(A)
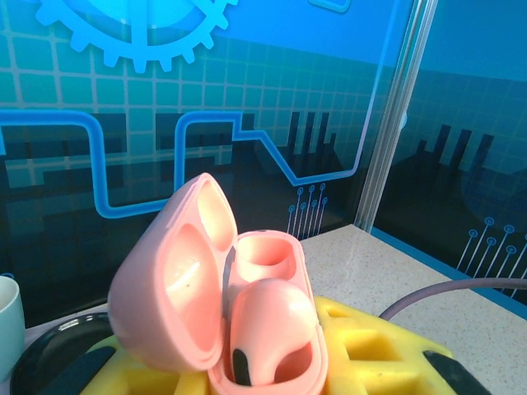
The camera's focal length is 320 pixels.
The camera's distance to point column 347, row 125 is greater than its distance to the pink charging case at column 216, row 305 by 656 mm.
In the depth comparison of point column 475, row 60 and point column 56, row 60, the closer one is point column 56, row 60.
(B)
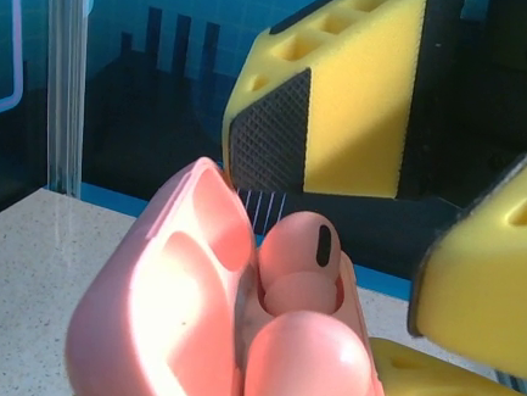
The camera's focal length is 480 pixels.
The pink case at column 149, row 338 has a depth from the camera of 49 mm.
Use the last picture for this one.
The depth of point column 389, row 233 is 722 mm.
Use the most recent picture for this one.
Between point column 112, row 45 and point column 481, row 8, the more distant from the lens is point column 112, row 45.
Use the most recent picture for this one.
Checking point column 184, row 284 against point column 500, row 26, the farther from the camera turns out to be point column 500, row 26.
